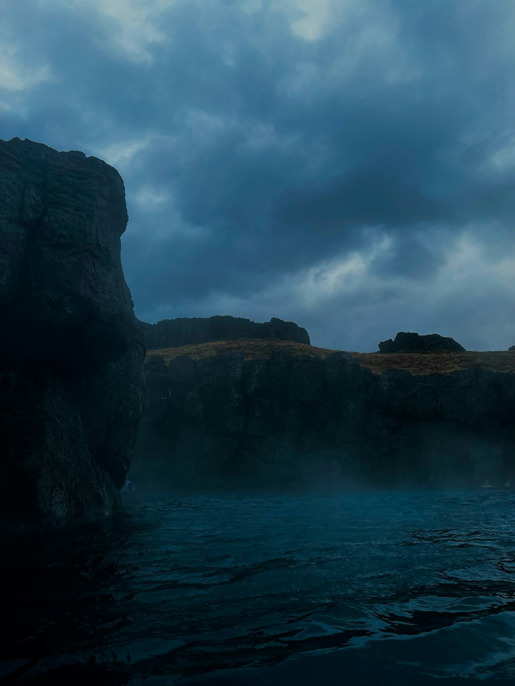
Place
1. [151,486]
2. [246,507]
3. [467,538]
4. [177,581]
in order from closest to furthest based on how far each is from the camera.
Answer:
1. [177,581]
2. [467,538]
3. [246,507]
4. [151,486]

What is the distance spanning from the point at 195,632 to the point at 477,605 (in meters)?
5.48

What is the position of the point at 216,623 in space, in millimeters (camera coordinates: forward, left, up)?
(7750, 712, -4889)

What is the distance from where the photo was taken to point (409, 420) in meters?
50.7

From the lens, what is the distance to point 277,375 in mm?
52531

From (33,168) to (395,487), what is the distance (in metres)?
41.2

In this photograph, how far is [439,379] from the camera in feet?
172

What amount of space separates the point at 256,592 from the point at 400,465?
1673 inches

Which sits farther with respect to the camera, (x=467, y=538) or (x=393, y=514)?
(x=393, y=514)

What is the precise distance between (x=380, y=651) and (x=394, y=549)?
7.55 meters

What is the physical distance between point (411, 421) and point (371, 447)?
578 cm

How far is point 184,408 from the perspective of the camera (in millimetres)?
51000

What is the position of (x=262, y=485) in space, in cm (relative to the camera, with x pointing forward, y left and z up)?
(4600, -56, -1472)

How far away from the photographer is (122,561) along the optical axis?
40.4 feet

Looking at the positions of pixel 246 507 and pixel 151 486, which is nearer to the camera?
pixel 246 507

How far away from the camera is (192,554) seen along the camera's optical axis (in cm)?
1320

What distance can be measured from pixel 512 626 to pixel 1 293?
19683mm

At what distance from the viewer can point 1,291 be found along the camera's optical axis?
18406 mm

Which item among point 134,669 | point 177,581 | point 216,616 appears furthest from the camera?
point 177,581

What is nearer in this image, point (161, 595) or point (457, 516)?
point (161, 595)

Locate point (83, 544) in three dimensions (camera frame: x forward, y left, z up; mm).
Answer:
(14812, 5793, -6691)

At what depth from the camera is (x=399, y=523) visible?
19219 millimetres

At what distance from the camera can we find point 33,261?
20.2 meters
